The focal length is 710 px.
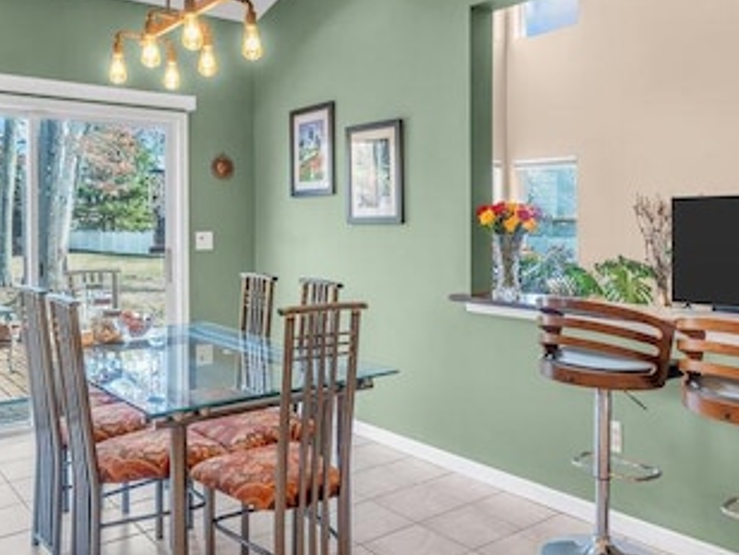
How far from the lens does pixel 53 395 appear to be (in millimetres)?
2748

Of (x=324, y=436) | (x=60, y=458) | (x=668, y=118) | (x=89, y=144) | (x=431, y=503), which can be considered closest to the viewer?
(x=324, y=436)

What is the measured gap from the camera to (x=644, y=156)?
5602 millimetres

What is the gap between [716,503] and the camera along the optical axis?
290cm

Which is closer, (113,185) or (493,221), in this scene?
(493,221)

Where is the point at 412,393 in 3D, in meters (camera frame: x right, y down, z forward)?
(0.25, 0.66, 4.21)

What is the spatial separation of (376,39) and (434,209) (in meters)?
1.13

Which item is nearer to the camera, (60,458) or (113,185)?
(60,458)

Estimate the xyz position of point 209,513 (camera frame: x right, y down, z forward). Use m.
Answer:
(-0.57, 0.83, 2.58)

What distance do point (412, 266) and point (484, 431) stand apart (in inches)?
38.9

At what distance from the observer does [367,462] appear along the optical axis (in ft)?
13.5

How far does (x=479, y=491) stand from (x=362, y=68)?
2.52 metres

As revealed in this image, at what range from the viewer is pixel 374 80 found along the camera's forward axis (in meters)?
4.26

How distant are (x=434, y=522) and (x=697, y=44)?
4.06m

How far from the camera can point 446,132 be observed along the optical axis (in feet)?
12.6

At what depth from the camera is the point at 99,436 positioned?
2.85 metres

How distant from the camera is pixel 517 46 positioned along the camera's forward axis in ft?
21.2

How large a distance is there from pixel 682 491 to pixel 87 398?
2.35 m

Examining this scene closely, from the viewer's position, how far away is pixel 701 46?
5.24 metres

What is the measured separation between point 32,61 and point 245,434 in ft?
9.57

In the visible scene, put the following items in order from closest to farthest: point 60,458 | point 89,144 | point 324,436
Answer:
point 324,436 < point 60,458 < point 89,144

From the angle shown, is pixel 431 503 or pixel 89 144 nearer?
pixel 431 503

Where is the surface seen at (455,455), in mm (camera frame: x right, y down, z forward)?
(462, 954, 3956)
